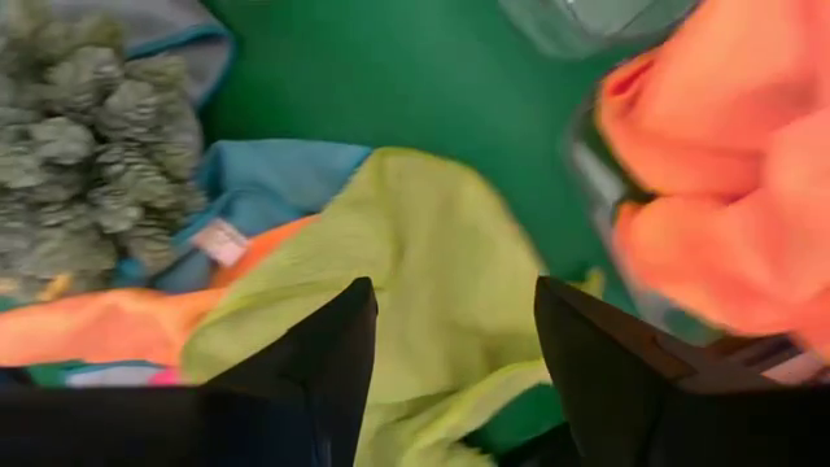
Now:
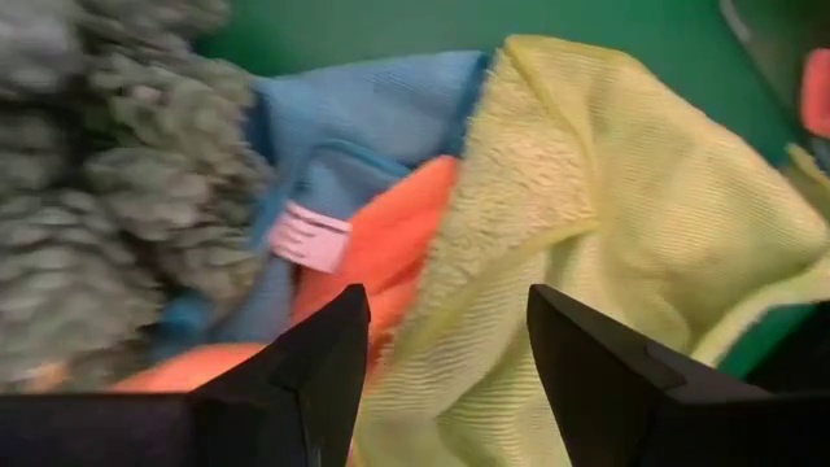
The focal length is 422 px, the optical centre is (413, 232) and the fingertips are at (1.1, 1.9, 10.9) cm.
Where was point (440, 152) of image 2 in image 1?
[318, 210]
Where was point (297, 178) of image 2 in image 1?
[224, 207]
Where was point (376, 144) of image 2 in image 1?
[283, 195]
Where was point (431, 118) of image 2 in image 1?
[324, 185]
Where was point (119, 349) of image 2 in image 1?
[94, 276]
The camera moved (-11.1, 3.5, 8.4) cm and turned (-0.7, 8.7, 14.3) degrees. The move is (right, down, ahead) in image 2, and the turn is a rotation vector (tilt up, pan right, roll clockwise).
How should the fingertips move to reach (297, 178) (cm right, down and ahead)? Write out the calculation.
Match in image 1: (224, 207)
Lens distortion: small
With the camera's turn undone = (224, 207) rotated by (0.7, -8.7, -14.3) degrees = (140, 259)
Disparity in x = 140 - 297 = -157 px
Pixels from centre = 140 - 413 = -273 px
Depth = (focal length * move right - pixels from centre * move ahead) / disparity = (422 * (-11.1) - (-273) * 8.4) / (-157) = (-4684.2 - (-2293.2)) / (-157) = -2391 / (-157) = 15.2 cm
Right of the camera = (x - centre x) * depth / focal length = (297 - 413) * 15.2 / 422 = -4.2 cm
Down from the camera = (y - centre y) * depth / focal length = (178 - 232) * 15.2 / 422 = -1.9 cm
Offset = (right, down, depth) - fingertips = (-4.2, -1.9, 15.2) - (1.1, 1.9, 10.9) = (-5.3, -3.8, 4.3) cm
Between the fingers? no
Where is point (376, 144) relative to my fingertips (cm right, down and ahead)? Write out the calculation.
Match in image 1: (283, 195)
Lens distortion: small
With the camera's turn undone = (283, 195) rotated by (0.7, -8.7, -14.3) degrees = (203, 231)
Disparity in x = 203 - 376 = -173 px
Pixels from centre = 203 - 413 = -210 px
Depth = (focal length * move right - pixels from centre * move ahead) / disparity = (422 * (-11.1) - (-210) * 8.4) / (-173) = (-4684.2 - (-1764)) / (-173) = -2920.2 / (-173) = 16.9 cm
Right of the camera = (x - centre x) * depth / focal length = (376 - 413) * 16.9 / 422 = -1.5 cm
Down from the camera = (y - centre y) * depth / focal length = (144 - 232) * 16.9 / 422 = -3.5 cm
Offset = (right, down, depth) - fingertips = (-1.5, -3.5, 16.9) - (1.1, 1.9, 10.9) = (-2.6, -5.4, 6.0) cm
Between the fingers? no
